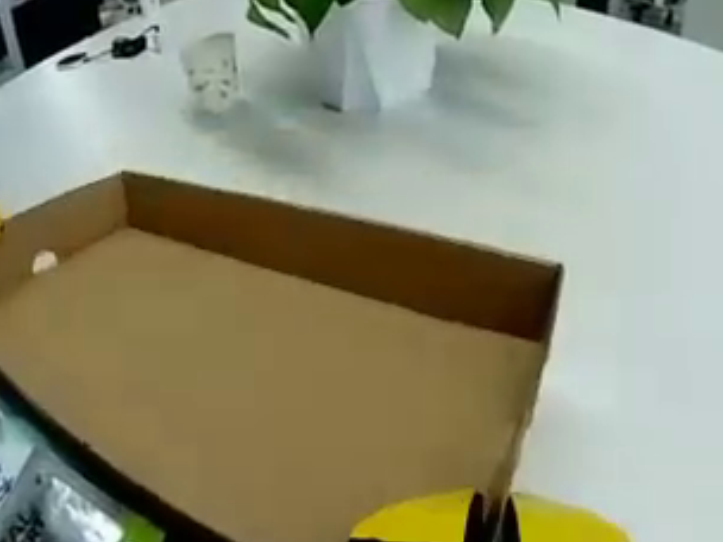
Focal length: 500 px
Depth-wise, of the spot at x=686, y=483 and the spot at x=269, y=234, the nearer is the spot at x=686, y=483.
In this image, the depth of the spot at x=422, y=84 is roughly five hundred ten millimetres.
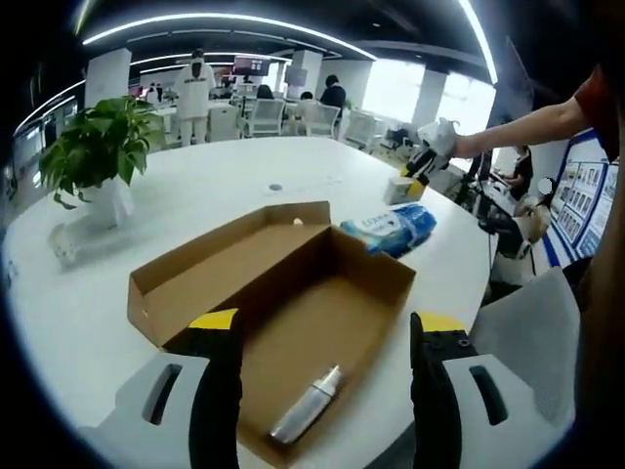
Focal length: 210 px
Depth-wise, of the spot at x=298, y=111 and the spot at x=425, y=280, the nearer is the spot at x=425, y=280.
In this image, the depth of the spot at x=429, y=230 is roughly four hundred ninety-seven millimetres.
